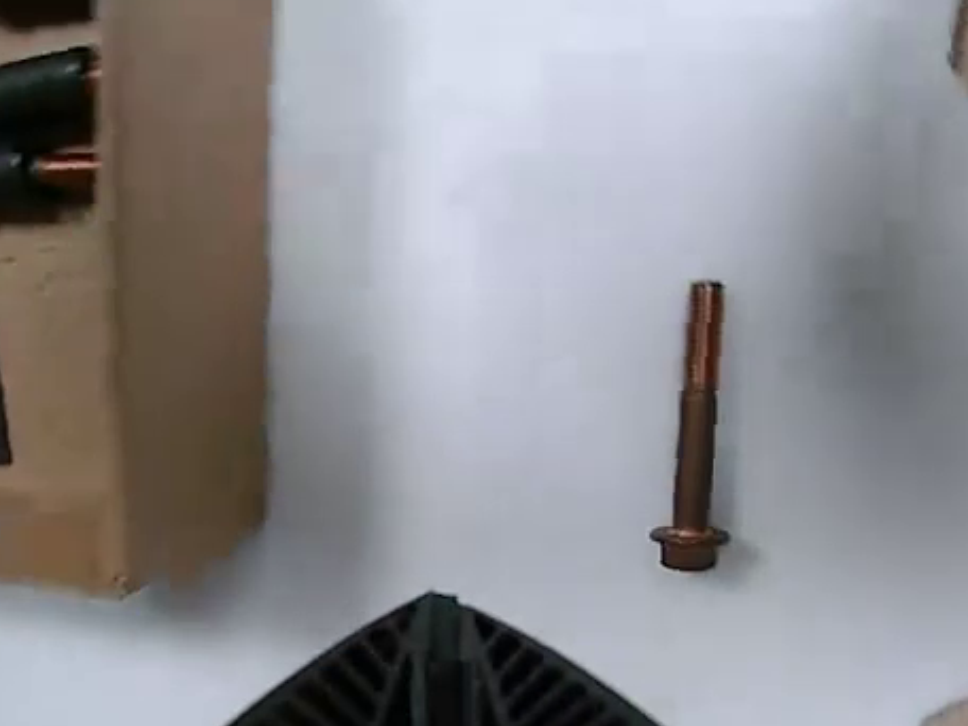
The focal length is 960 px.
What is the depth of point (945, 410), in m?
0.23
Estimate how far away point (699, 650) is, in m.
0.26
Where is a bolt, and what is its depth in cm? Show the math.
Pixel: (695, 429)
Endpoints: (688, 296), (688, 569)
Apparent size = 569 - 296 = 273 px
Real size ≈ 6.8 cm
Depth = focal length · real size / apparent size = 960 · 6.8 / 273 = 23.9 cm
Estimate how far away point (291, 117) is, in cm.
26.7
